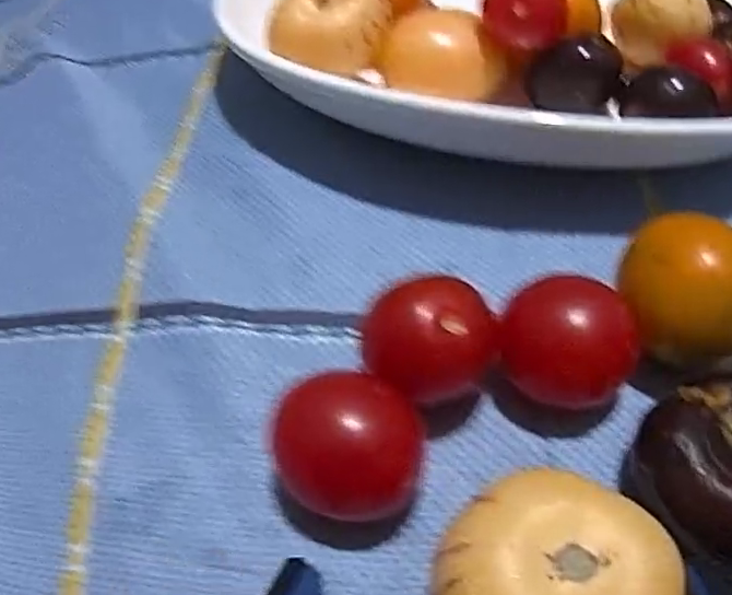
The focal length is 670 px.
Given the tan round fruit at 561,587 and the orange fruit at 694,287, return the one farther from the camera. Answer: the orange fruit
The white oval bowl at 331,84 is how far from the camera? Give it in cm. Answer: 18.5 cm
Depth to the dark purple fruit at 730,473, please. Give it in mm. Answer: 112 mm
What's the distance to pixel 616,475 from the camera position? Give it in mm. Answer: 135 mm
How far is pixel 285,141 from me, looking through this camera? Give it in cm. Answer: 22.8 cm
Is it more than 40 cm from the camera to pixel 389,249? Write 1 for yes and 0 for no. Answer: 0
